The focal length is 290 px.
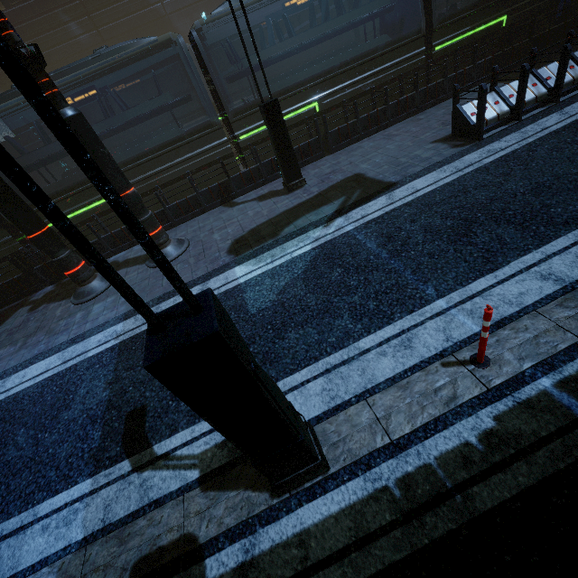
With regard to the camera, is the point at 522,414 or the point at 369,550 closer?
the point at 369,550

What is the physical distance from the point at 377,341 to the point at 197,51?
11321 millimetres

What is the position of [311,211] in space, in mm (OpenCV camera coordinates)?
(599, -2089, 7820)

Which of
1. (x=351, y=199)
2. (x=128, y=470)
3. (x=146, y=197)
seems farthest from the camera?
(x=146, y=197)

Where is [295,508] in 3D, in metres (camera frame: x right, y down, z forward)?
(0.07, 2.34, 3.07)

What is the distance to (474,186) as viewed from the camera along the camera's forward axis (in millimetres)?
6242

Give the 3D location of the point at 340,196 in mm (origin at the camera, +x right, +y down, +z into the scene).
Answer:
(1422, -2535, 7914)

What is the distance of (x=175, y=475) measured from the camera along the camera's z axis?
147 inches

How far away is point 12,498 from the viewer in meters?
4.25

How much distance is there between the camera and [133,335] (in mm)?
6281

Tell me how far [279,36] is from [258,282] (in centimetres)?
1059

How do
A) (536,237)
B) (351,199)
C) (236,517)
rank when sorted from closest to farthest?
(236,517)
(536,237)
(351,199)

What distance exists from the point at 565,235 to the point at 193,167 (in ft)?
35.1

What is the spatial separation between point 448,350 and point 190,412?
12.4ft

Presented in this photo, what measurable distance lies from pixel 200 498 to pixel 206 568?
637 mm

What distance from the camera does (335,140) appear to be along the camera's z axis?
1038 centimetres

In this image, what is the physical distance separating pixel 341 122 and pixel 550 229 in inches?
364

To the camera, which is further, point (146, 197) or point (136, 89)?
point (136, 89)

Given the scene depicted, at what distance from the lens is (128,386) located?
5172 mm

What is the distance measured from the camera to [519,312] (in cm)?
387

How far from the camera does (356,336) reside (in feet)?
14.4

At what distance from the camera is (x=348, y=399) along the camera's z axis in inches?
148

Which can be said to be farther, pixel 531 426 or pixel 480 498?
pixel 531 426
